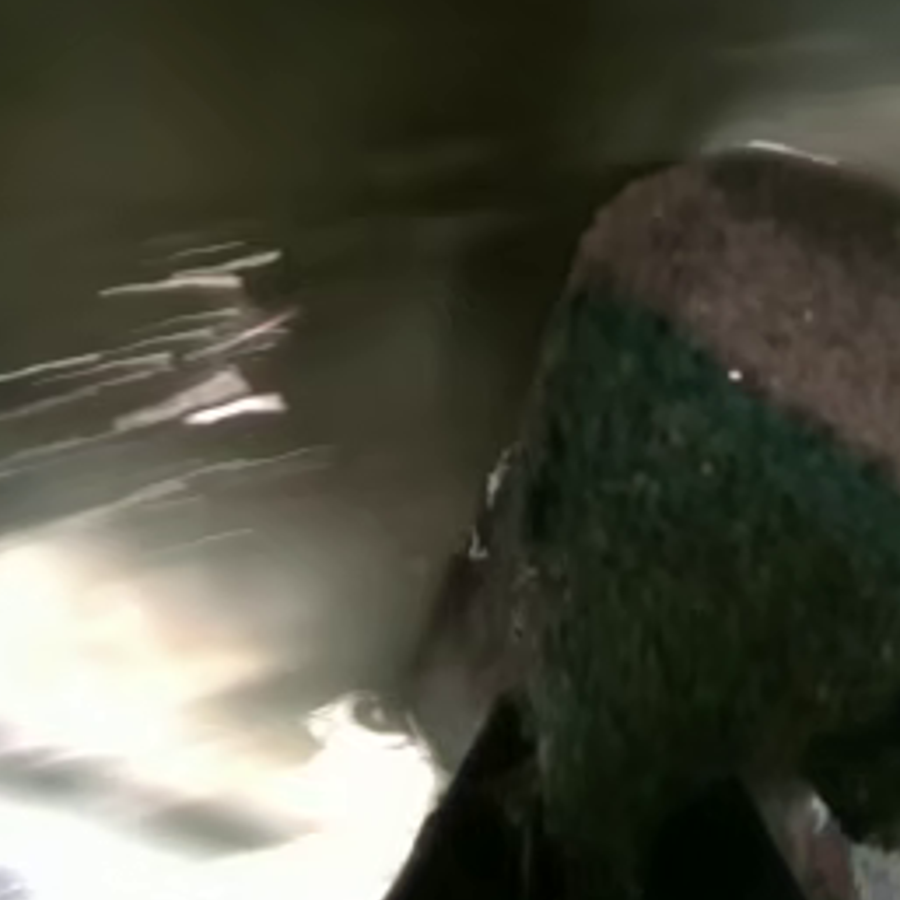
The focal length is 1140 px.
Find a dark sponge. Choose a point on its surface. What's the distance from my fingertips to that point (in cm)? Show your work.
Where the fingertips would meet: at (580, 749), depth ≈ 9.5 cm
Dark sponge: at (849, 572), depth ≈ 7.3 cm
Ahead = object depth − fingertip depth = 7.3 − 9.5 = -2.2 cm
Right of the fingertips ≈ 1.7 cm
Down from the fingertips ≈ -1.9 cm
Total distance = √(ahead² + right² + down²) = √((-2.2)² + 1.7² + (-1.9)²) = 3.4 cm
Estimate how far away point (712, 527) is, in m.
0.072
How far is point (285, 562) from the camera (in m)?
0.088
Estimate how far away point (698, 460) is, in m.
0.071
